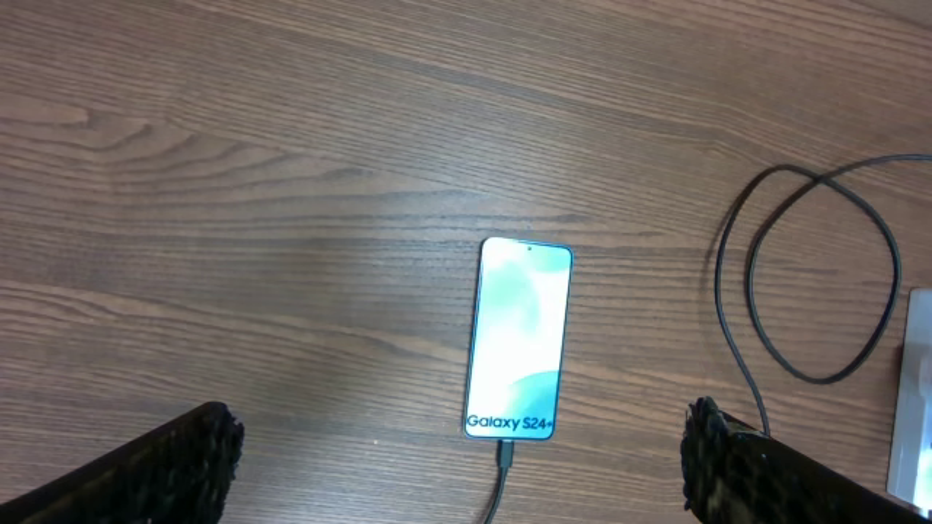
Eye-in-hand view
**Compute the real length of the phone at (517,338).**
15.6cm

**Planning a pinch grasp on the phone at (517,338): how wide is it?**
7.5cm

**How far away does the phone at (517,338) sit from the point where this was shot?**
37.7cm

